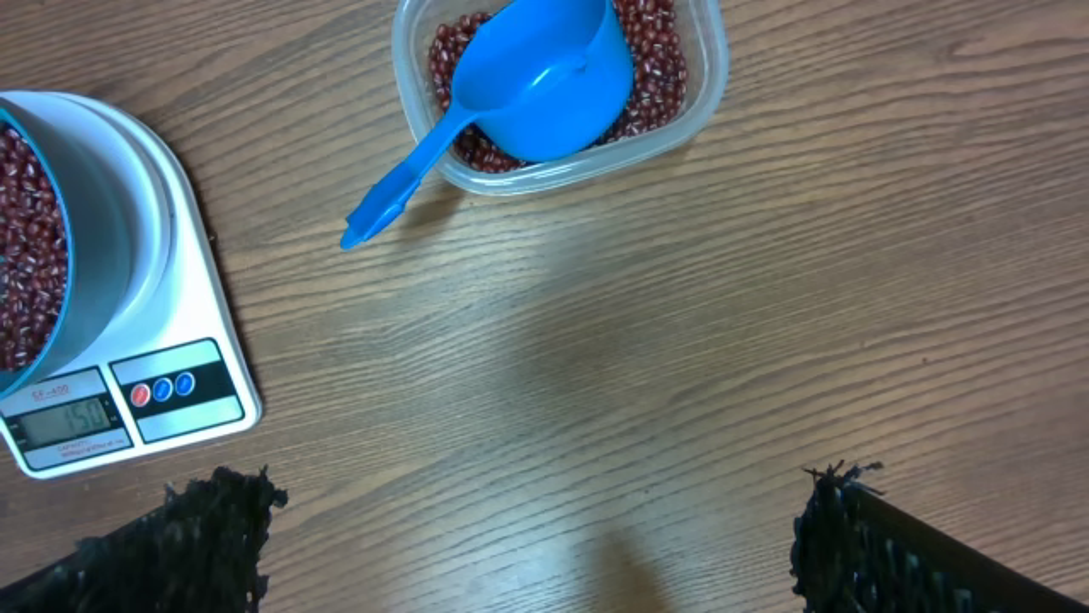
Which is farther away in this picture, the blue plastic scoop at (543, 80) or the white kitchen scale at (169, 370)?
the white kitchen scale

